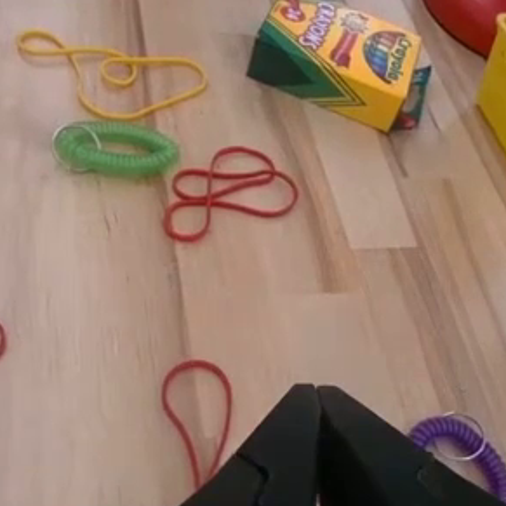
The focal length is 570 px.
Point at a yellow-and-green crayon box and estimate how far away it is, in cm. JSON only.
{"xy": [334, 54], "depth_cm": 34.0}
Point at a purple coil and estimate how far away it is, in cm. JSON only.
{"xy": [435, 428], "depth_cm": 25.4}
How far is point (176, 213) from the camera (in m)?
0.288
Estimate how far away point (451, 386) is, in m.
0.275
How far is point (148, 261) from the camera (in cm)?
27.0
